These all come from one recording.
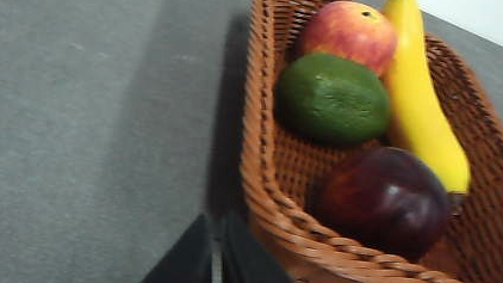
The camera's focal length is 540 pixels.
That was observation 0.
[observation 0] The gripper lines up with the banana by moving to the right.
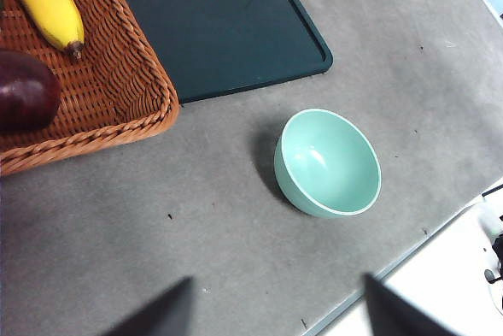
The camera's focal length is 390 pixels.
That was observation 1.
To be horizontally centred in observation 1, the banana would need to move right.
